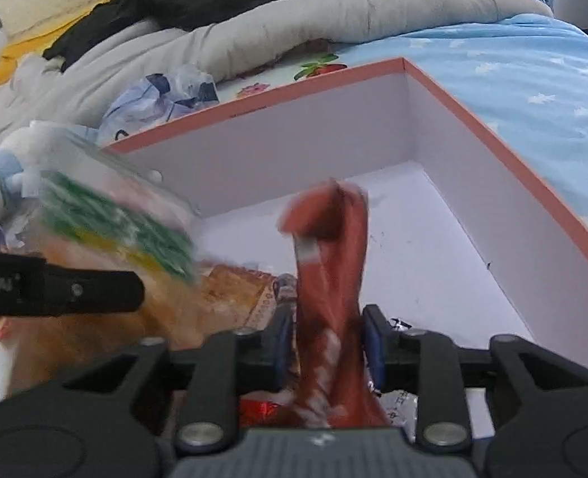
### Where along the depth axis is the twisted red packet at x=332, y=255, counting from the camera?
5.4 in.

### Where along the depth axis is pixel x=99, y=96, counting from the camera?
24.3 in.

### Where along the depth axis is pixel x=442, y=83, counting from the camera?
20.1 in.

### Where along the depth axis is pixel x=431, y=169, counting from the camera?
14.5 in.

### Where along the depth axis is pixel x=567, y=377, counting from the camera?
2.6 in.

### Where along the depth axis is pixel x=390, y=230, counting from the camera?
13.8 in.

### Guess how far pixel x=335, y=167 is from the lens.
15.9 in.

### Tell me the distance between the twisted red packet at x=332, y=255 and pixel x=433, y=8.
26.5 in.

